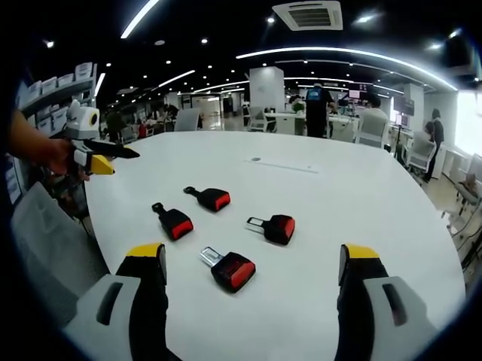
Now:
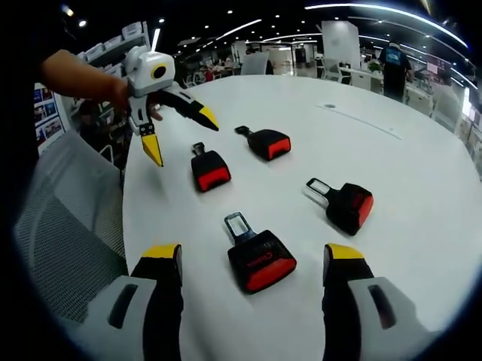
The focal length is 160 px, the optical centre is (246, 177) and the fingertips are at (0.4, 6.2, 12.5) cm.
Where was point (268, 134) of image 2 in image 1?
[212, 192]
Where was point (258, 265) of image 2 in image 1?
[233, 269]
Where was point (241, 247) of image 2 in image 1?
[218, 264]
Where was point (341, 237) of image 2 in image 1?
[279, 247]
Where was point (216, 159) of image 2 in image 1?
[179, 214]
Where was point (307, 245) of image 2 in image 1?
[258, 256]
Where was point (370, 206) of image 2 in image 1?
[293, 225]
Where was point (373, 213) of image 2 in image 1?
[298, 230]
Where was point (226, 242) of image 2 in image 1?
[205, 267]
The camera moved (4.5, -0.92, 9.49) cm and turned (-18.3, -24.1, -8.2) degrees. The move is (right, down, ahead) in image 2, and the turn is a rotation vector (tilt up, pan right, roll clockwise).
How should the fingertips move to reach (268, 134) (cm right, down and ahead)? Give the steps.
In image 1: (212, 192)
Lens distortion: too large to triangulate
Depth ≈ 27.7 cm
Right of the camera ≈ 4.0 cm
Down from the camera ≈ -7.7 cm
Offset = (right, down, depth) − fingertips = (4.0, -7.7, 27.7) − (0.4, 6.2, 12.5) = (3.6, -13.9, 15.2) cm
Would closing now pinch that exact spot? no
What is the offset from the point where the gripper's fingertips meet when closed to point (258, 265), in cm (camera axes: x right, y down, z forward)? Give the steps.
In image 1: (233, 269)
Lens distortion: too large to triangulate
Depth ≈ 11.6 cm
Right of the camera ≈ 1.0 cm
Down from the camera ≈ 7.2 cm
Offset = (right, down, depth) − fingertips = (1.0, 7.2, 11.6) − (0.4, 6.2, 12.5) = (0.6, 1.0, -0.9) cm
Would closing now pinch that exact spot? maybe
